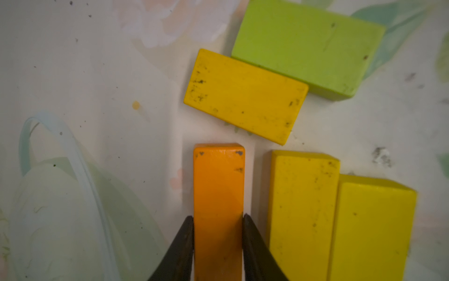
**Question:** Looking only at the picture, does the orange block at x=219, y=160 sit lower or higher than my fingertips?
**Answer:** higher

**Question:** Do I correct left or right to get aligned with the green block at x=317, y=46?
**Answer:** right

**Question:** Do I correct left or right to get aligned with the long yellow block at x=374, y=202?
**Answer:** right

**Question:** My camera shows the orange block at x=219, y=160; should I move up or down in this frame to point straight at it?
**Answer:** up

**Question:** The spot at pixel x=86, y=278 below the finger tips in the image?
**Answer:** yes

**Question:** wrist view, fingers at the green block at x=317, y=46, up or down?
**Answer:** up

